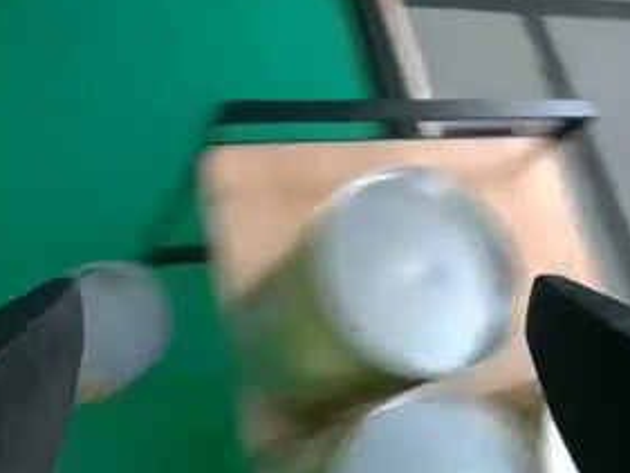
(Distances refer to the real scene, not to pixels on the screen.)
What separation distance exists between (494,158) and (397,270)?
179 millimetres

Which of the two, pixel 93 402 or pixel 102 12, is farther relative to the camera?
pixel 102 12

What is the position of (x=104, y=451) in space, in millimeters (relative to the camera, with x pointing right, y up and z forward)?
(-117, -118, 399)

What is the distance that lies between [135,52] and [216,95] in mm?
64

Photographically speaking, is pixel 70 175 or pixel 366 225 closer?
pixel 366 225

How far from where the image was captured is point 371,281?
0.738ft

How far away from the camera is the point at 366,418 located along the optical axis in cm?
20.9

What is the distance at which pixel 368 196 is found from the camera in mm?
237

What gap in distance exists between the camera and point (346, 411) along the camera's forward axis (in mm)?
263

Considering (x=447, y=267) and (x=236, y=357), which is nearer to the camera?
(x=447, y=267)

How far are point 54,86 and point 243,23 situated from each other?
0.155 meters

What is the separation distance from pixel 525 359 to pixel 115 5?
365 mm

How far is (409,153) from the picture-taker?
36.5cm

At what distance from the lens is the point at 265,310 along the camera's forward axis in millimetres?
275

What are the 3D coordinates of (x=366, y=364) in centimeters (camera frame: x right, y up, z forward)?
(1.5, -3.8, 22.3)

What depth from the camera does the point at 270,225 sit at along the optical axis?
1.059 feet

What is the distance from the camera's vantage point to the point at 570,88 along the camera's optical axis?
190.0 cm

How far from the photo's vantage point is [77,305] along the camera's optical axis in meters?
0.099

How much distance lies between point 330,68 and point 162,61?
13.3cm

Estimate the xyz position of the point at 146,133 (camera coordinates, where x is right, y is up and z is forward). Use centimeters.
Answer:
(-11.4, 7.0, 48.1)

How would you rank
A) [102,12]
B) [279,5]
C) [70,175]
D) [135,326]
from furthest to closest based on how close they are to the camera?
[279,5] → [102,12] → [70,175] → [135,326]

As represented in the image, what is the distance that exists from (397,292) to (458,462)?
2.01 inches

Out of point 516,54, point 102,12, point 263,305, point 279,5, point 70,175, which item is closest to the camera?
point 263,305
